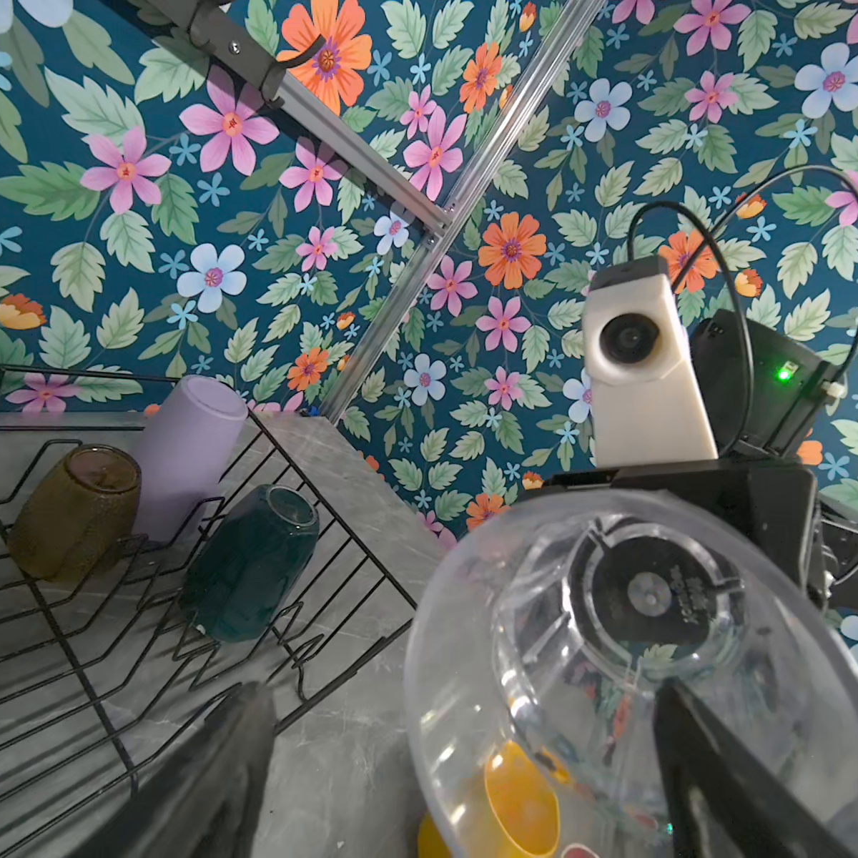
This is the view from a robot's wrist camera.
(1) Which half of the picture would contain the lilac tumbler, left or right, after a flip that keeps the top and bottom edges where they are?
Solution: Right.
(2) With the camera's leftward direction counted as positive, is the sideways correction the gripper needs to line up with the dark teal mug positive or negative?
Solution: Positive.
